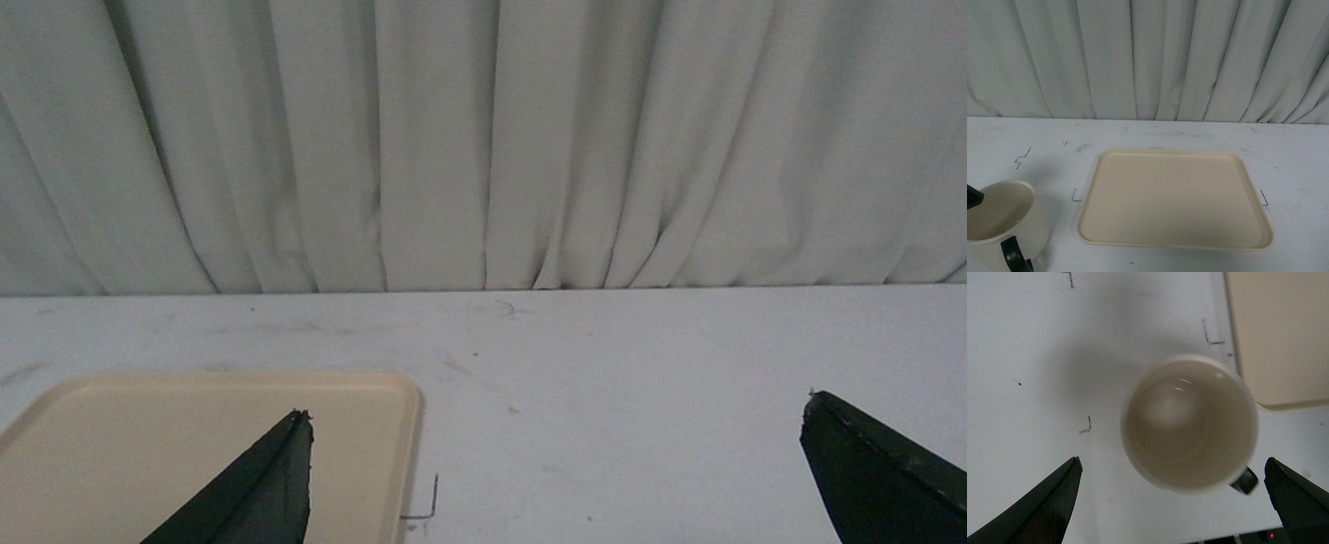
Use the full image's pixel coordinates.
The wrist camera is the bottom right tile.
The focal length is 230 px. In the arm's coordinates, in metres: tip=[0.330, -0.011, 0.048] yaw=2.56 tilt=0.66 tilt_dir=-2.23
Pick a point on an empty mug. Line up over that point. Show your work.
Empty mug: at (1189, 421)
Spot straight below the gripper: (1147, 449)
Offset right in the picture ~ 0.043 m
Offset up in the picture ~ 0.029 m
Picture right, in the arm's axes = (cos(yaw), sin(yaw)) = (cos(2.56), sin(2.56)) = (-0.836, 0.549)
Picture up, in the arm's axes = (-sin(yaw), cos(yaw)) = (-0.549, -0.836)
Move = offset right * picture right + offset up * picture up = 0.043 * (-0.836, 0.549) + 0.029 * (-0.549, -0.836) = (-0.052, -0.001) m
Target = tip + move = (0.330, -0.011) + (-0.052, -0.001) = (0.278, -0.012) m
Length of the move = sqrt((-0.052)**2 + (-0.001)**2) = 0.052 m
Already lined up (within 0.02 m)? 0.052 >= 0.02, so no
